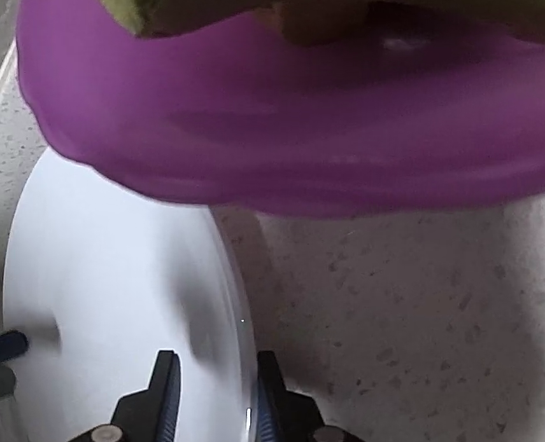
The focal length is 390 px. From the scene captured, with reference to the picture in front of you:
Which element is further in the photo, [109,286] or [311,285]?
[109,286]

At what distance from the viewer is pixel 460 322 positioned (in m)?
0.088

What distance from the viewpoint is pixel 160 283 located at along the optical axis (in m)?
0.135

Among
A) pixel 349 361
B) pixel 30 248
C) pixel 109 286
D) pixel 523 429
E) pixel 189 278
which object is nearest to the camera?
pixel 523 429

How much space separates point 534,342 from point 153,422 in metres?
0.092

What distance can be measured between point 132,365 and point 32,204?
114 mm

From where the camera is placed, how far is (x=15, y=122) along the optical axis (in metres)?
0.164

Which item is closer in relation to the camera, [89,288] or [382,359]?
[382,359]

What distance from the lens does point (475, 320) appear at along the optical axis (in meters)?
0.086

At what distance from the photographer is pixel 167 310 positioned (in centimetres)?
13.2

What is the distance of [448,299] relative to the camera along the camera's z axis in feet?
0.296

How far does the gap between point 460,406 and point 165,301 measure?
0.102 meters

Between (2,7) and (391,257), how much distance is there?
185 mm

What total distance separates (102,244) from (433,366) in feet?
0.448

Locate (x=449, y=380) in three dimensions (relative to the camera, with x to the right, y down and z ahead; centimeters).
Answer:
(4.7, 3.9, 8.7)

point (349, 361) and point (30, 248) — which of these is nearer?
point (349, 361)

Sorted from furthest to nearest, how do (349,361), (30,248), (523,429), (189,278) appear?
1. (30,248)
2. (189,278)
3. (349,361)
4. (523,429)

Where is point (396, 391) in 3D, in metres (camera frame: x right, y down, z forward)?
(0.035, 0.044, 0.094)

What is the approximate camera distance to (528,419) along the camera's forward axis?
0.241ft

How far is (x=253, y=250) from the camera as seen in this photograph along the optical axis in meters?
0.124

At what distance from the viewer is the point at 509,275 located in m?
0.082

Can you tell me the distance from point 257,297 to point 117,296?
0.067 meters

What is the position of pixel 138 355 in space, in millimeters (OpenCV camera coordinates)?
(-52, 53, 140)
